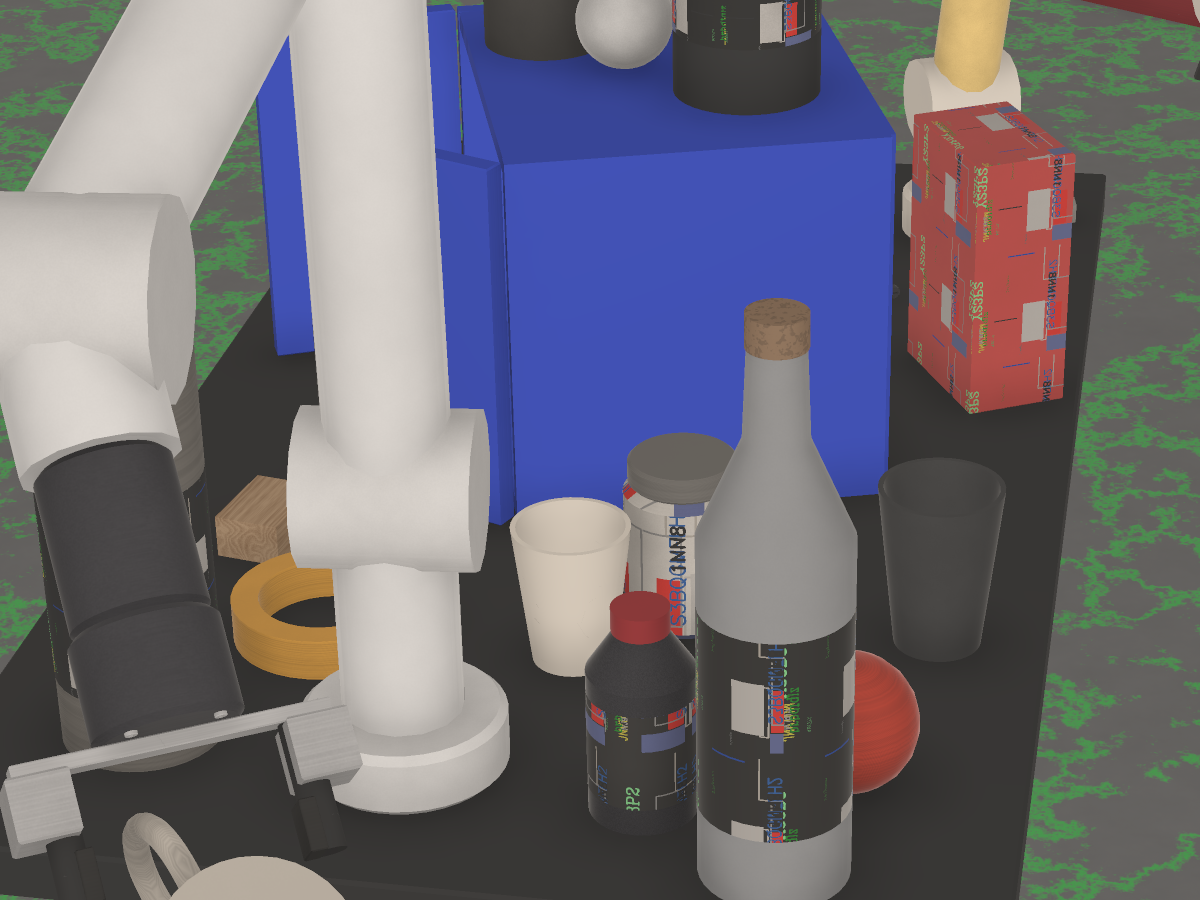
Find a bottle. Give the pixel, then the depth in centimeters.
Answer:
[641, 721], 151.1 centimeters

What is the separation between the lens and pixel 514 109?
1807 millimetres

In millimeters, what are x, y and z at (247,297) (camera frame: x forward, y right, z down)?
(3965, -455, -197)

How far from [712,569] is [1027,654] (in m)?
0.337

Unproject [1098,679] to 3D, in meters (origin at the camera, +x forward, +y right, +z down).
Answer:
(3.091, 0.502, 0.231)

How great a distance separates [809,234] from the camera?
1.774 m

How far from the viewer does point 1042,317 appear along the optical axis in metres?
1.936

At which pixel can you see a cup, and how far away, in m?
(569, 577), 1.641 m

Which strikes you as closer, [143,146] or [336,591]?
[143,146]

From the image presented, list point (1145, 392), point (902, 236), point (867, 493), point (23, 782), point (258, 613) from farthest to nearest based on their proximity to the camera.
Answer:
point (1145, 392)
point (902, 236)
point (867, 493)
point (258, 613)
point (23, 782)

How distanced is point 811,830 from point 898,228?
83.5 centimetres

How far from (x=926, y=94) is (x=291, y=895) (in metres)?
1.179

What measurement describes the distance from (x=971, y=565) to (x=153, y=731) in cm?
63.5

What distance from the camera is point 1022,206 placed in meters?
1.895

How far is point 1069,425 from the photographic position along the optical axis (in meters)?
1.935

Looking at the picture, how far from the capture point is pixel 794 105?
1.797 meters

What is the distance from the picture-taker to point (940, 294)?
1964 mm

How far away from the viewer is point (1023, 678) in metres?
1.667
